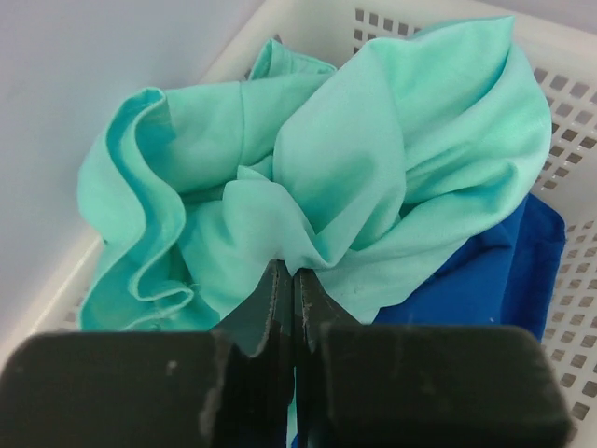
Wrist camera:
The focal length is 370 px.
Estimate the true distance between the surface at column 65, row 189 and the surface at column 427, row 203. Use millimetres. Roughly is fine. Digits only. 186
How far into the scene is the basket at column 579, row 187, counting from the camera in millimetres? Roughly is fine. Digits only. 221
Would you say the mint-green t-shirt at column 372, row 159 lies more than 370 millimetres from where the camera is? no
Length of the straight line joining the surface at column 183, row 105 and the mint-green t-shirt at column 372, row 159 in millimetres? Roughly is fine. Digits only. 102
Length of the straight line joining the basket at column 579, row 187 and the royal blue t-shirt at column 485, row 280 in millimetres? Roughly is fine. Digits only. 105
is the surface at column 243, row 105 behind the surface at column 358, row 173 depth-wise yes
